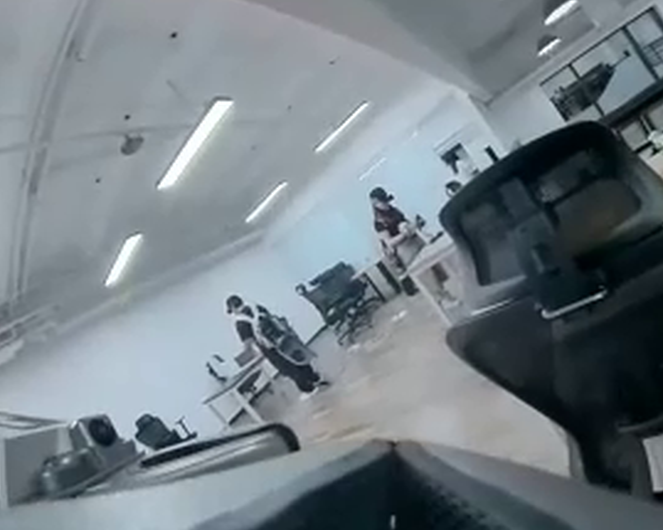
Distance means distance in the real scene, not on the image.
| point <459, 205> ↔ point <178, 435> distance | 6.1 metres. |
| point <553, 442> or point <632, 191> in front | Point <632, 191>. |
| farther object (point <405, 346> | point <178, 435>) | Point <178, 435>. |
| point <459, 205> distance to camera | 0.5 metres. |
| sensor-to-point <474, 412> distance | 2.1 metres. |
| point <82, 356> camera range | 5.2 metres. |
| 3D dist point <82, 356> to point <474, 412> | 5.6 metres. |
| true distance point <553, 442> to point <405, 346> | 2.7 metres. |
